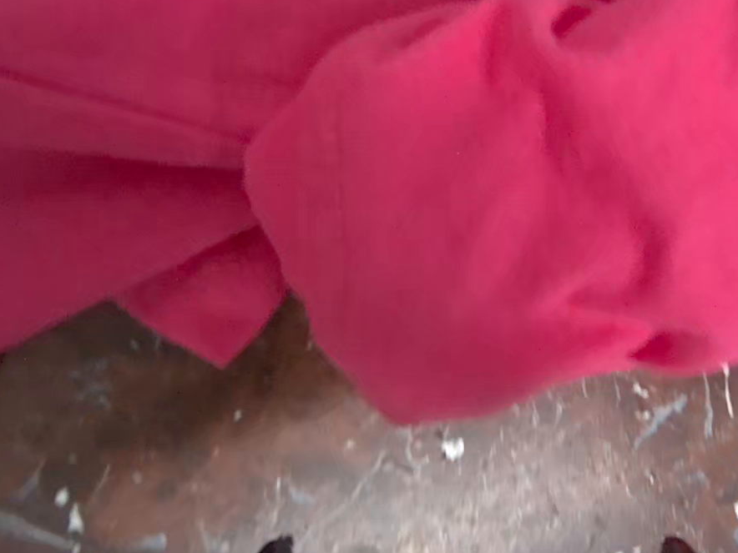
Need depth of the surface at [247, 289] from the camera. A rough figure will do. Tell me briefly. Somewhere near 13 centimeters.
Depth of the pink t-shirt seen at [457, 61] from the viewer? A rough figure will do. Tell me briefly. The pink t-shirt seen at [457, 61] sits about 9 centimeters away.
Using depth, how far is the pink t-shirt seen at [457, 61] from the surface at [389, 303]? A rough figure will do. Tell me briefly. It's about 4 centimeters.
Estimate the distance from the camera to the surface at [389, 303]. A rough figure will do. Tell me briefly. The depth is 10 centimeters.
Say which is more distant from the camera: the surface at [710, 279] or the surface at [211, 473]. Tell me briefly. It would be the surface at [211, 473].
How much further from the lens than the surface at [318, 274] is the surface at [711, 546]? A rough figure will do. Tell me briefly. 7 centimeters farther.
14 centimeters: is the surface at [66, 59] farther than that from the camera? No.
